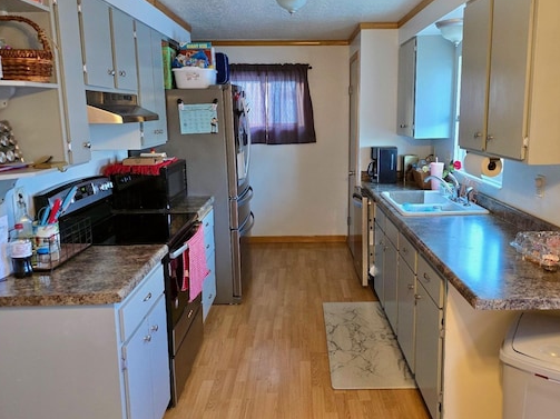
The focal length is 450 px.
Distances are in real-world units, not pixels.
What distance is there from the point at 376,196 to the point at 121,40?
6.66ft

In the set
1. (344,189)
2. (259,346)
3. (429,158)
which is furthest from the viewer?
(344,189)

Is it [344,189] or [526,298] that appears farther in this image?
[344,189]

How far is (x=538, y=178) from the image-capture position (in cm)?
226

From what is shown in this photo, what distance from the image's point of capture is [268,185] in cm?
535

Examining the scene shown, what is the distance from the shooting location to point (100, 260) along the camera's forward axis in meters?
2.11

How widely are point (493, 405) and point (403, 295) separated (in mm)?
788

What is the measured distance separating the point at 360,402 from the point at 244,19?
10.5 ft

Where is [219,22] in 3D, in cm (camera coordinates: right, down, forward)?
(-55, -171, 412)

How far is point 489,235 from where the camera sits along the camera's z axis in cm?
233

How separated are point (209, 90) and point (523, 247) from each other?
2458mm

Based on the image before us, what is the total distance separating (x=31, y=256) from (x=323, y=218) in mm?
3794

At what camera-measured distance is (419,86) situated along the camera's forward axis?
3596mm

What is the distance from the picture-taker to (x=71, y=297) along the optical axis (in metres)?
1.73

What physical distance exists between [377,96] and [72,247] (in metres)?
2.99

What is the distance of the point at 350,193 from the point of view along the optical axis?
498 centimetres

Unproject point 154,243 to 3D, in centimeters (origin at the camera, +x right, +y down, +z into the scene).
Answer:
(-63, 17, 235)

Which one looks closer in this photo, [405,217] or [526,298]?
[526,298]

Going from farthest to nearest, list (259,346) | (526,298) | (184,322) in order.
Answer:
1. (259,346)
2. (184,322)
3. (526,298)

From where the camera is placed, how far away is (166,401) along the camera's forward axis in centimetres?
236

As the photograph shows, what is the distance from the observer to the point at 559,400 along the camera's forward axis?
162 cm

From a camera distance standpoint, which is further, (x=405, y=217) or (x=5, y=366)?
(x=405, y=217)

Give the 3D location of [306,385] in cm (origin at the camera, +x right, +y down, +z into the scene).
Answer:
(16, 102, 268)
